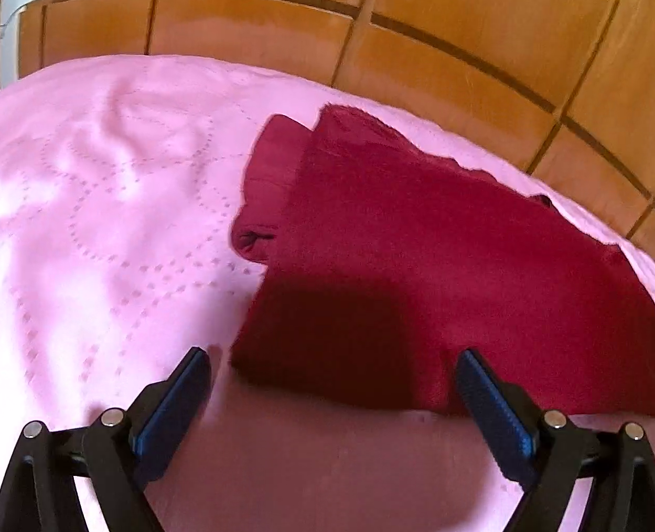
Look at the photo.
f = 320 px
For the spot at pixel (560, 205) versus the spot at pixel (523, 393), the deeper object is the spot at pixel (560, 205).
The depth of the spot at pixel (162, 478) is 82 millimeters.
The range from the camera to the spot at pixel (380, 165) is 201 millimeters.
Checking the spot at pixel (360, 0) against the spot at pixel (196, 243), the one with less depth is the spot at pixel (196, 243).
